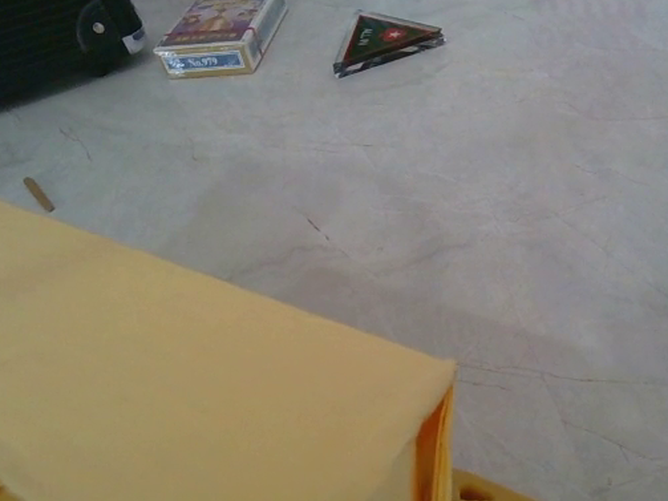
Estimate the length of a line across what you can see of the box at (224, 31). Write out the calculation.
Real size ~ 7.1 cm
Edge pixels: (165, 36), (278, 27)
Size in the image = sqrt((278 - 165)**2 + (36 - 27)**2) = 113 px
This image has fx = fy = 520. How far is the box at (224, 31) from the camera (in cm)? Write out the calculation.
Depth = focal length * real size / size in the image = 520 * 7.1 / 113 = 32.7 cm
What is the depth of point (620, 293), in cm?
18.7
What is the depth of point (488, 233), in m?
0.214
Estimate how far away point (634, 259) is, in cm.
19.6
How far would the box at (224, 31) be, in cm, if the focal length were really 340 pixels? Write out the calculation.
Depth = focal length * real size / size in the image = 340 * 7.1 / 113 = 21.4 cm
